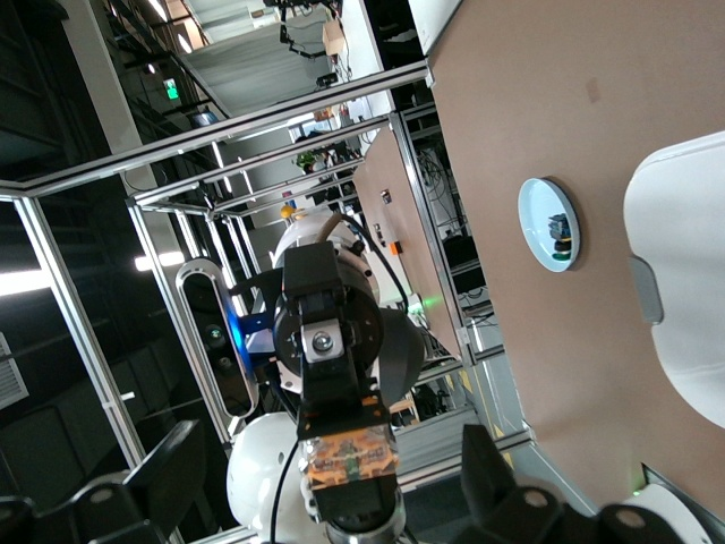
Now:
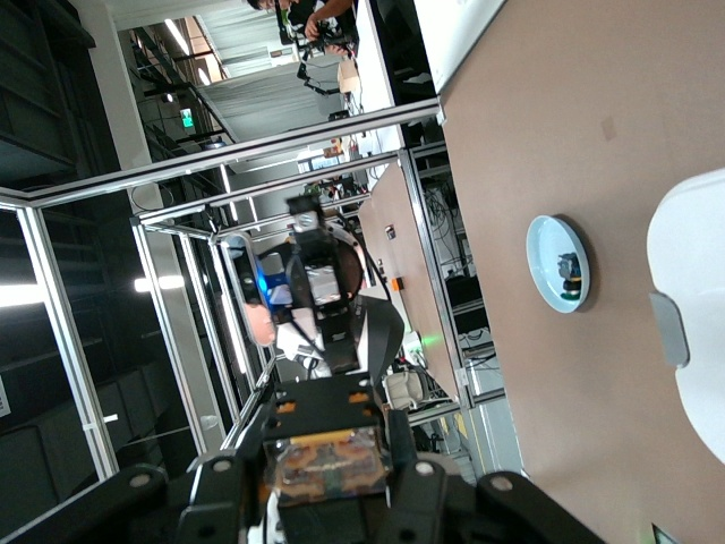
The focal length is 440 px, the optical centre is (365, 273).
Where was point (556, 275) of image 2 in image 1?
[548, 236]
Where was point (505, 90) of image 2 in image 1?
[492, 51]
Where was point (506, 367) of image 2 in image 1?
[504, 325]
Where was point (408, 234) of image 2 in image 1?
[403, 198]
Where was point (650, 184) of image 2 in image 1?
[634, 145]
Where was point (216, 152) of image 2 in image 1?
[207, 130]
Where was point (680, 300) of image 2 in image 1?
[654, 263]
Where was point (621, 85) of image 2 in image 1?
[604, 47]
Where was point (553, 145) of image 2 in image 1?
[540, 108]
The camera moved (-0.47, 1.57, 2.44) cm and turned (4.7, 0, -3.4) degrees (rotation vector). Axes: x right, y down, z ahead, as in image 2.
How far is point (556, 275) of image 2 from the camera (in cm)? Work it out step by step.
Same point in image 1: (548, 236)
Lens distortion: small
With the camera's turn undone = (548, 236) rotated by (-4.7, 0, 3.4) degrees = (548, 283)
Disparity in x = 548 − 556 = -8 px, too small to triangulate
Depth ≈ 82.4 cm
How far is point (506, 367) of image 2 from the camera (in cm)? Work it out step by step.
Same point in image 1: (504, 325)
Lens distortion: small
With the camera's turn undone = (504, 325) rotated by (-4.7, 0, 3.4) degrees = (501, 370)
Disparity in x = 501 − 506 = -5 px, too small to triangulate
Depth ≈ 127.0 cm
